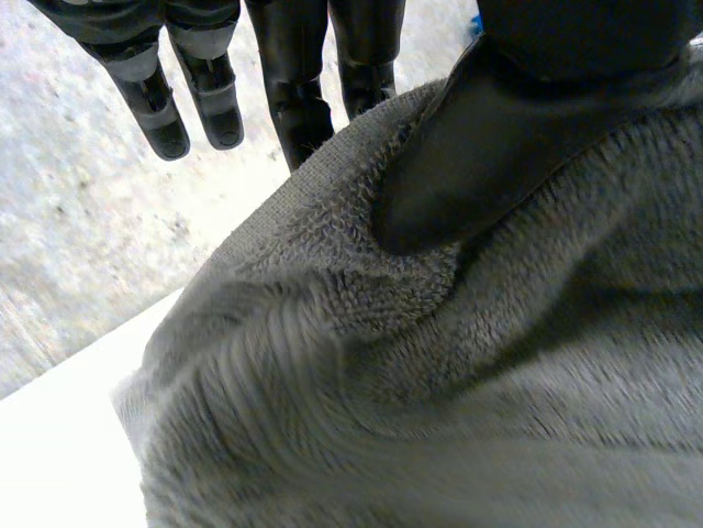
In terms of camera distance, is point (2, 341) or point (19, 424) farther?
point (2, 341)

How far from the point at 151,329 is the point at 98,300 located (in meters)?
0.095

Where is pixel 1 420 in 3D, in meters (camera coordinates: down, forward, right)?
(0.139, 0.389, -0.319)

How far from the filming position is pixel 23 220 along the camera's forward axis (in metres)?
0.467

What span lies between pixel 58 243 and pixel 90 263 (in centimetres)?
3.9

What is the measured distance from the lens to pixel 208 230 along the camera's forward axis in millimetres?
616

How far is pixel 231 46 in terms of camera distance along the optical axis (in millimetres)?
659

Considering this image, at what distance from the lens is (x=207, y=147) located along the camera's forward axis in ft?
2.036

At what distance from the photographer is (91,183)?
51.5 cm

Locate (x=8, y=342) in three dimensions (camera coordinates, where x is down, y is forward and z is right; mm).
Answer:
(79, 452, -364)

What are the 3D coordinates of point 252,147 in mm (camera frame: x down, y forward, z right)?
(-187, 674, -157)

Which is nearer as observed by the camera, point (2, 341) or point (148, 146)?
point (2, 341)

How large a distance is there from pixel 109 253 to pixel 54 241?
58 mm

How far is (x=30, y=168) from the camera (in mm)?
474

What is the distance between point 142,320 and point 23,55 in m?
0.323

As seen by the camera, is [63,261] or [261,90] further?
[261,90]

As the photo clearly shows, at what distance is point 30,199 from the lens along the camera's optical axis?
472 millimetres

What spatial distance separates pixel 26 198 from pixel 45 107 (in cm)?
10.9

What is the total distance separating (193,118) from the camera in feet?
1.993

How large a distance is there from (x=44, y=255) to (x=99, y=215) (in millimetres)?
75

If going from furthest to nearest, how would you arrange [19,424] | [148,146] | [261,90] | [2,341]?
[261,90] → [148,146] → [2,341] → [19,424]

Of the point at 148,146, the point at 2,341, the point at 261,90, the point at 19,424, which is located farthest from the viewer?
the point at 261,90

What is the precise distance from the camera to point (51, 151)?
48.9cm
